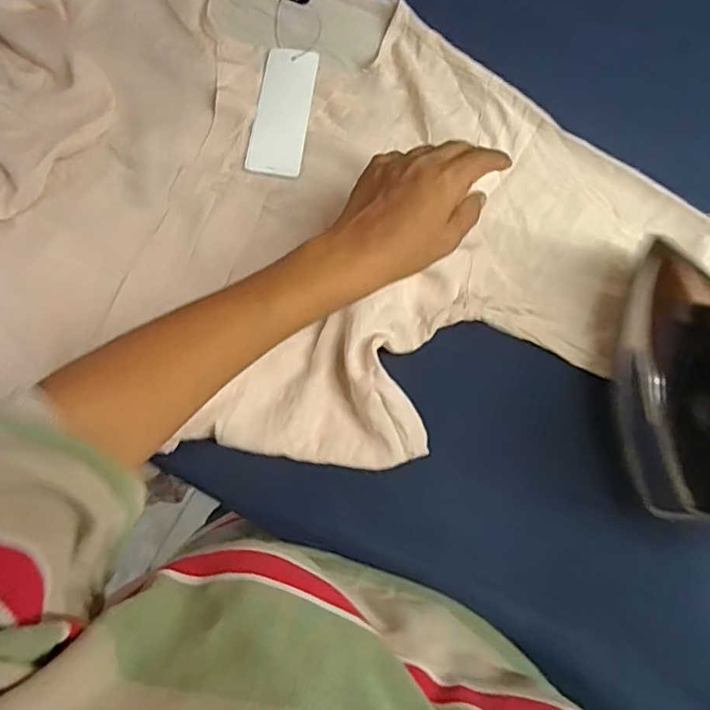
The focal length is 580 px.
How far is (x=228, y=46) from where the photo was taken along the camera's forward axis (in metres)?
0.492

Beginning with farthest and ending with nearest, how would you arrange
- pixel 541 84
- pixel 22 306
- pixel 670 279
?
pixel 541 84, pixel 22 306, pixel 670 279

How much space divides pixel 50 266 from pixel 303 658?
369mm

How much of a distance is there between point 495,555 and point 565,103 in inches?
17.78

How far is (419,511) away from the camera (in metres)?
0.504

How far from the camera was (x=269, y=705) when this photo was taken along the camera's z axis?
0.240 metres

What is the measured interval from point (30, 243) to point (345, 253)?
0.298m

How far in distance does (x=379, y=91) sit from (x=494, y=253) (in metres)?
0.174

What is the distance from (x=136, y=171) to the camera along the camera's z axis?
47.7 cm

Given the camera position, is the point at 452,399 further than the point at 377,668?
Yes

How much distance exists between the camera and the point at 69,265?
0.470 m

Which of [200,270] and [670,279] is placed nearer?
[670,279]

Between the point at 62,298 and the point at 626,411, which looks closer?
the point at 626,411

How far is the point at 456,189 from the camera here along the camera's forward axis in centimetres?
35.1

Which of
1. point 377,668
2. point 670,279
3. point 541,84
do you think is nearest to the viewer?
point 377,668

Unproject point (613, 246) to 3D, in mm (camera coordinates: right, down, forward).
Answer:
(210, -90, 472)

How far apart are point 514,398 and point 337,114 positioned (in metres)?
0.286

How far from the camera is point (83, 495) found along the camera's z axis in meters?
0.264

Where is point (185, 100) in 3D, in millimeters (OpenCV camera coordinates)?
(-148, -224, 481)

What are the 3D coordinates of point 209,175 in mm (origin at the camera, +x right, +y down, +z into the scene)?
(-123, -152, 471)

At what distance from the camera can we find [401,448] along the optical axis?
1.468ft

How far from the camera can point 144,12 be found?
0.492m

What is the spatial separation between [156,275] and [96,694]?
0.317m
